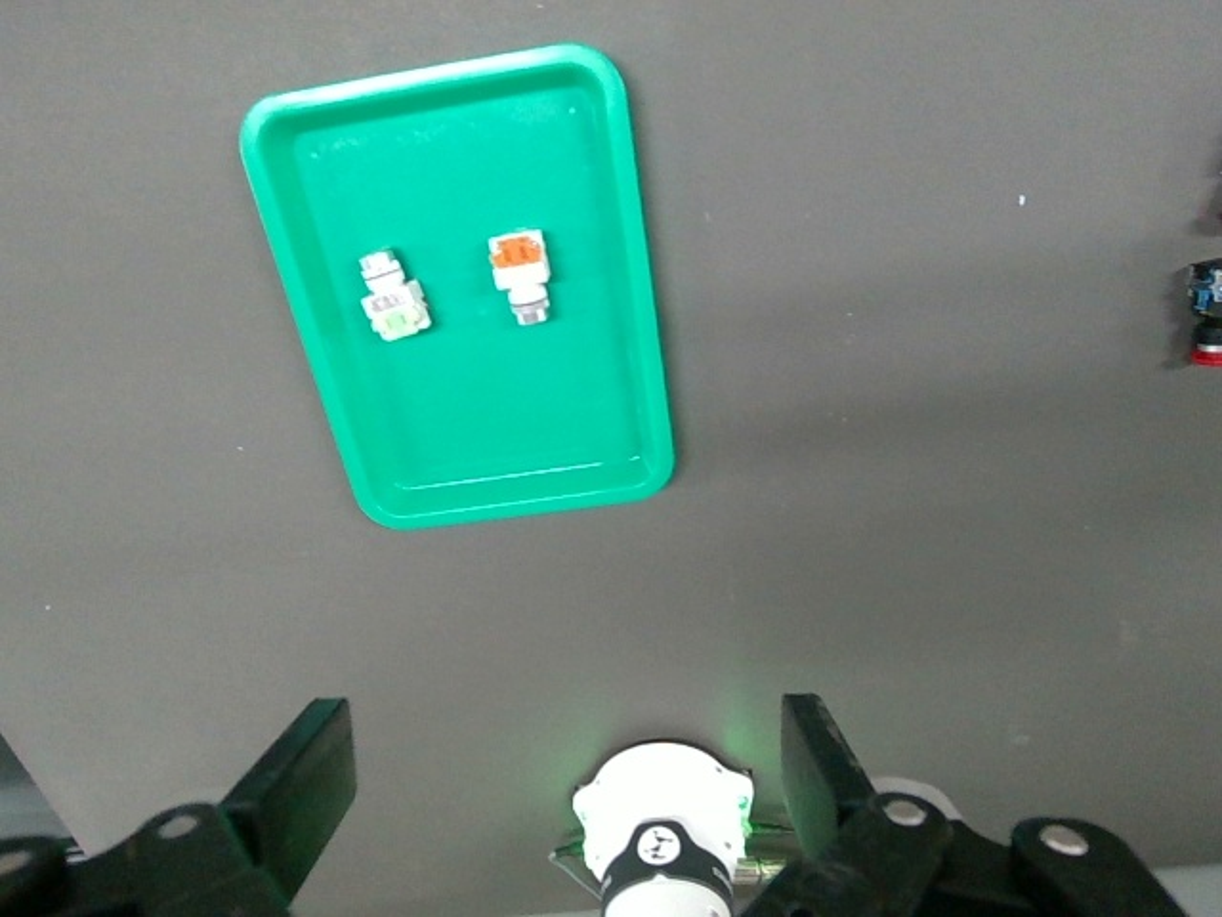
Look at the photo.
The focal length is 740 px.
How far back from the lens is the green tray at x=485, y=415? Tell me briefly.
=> Estimated at 610 millimeters.
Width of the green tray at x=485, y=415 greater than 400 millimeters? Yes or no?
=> no
